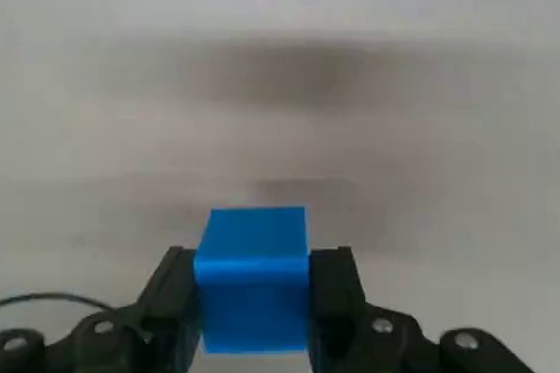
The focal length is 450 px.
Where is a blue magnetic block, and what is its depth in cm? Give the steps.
Location: (247, 300)
Opposite edges: (249, 209), (254, 352)
Span in pixels = √((254 - 249)² + (352 - 209)²) = 143 px
Physical span ≈ 4.4 cm
Distance = focal length · physical span / span in pixels = 450 · 4.4 / 143 = 13.8 cm
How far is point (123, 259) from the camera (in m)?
0.23
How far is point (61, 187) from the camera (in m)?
0.22
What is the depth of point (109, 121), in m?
0.21
